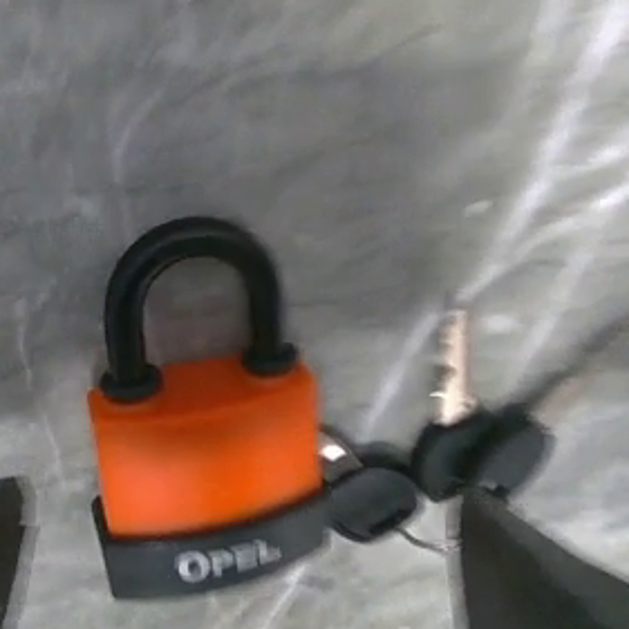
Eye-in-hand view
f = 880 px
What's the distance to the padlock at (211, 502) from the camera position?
The camera sees the padlock at (211, 502) at a depth of 162mm.

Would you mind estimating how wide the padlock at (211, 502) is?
Width-wise, the padlock at (211, 502) comes in at 41mm.

